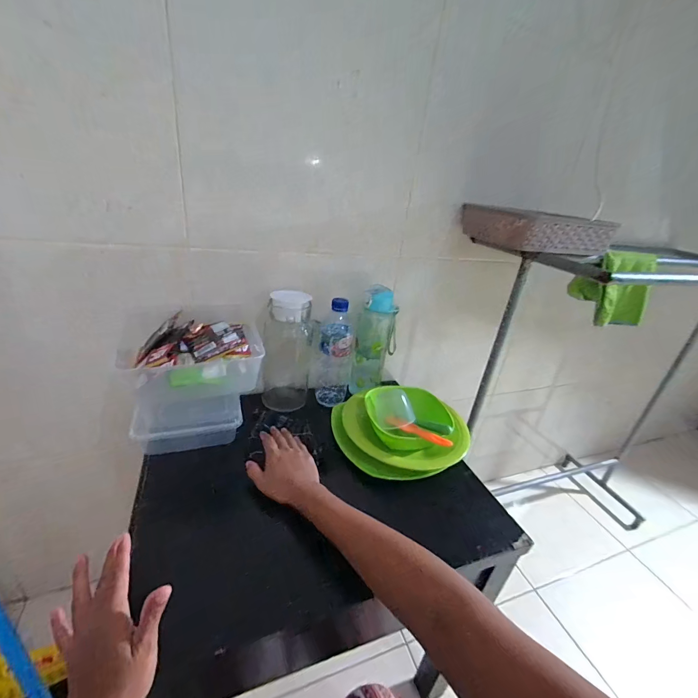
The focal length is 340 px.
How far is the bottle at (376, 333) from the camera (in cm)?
71.1
